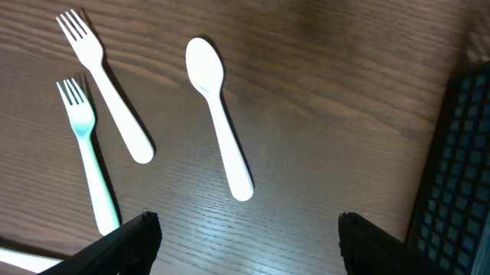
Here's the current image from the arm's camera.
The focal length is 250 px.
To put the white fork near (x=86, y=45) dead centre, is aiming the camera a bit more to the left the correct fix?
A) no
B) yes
B) yes
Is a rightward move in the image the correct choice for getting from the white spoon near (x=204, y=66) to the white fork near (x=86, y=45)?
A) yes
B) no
B) no
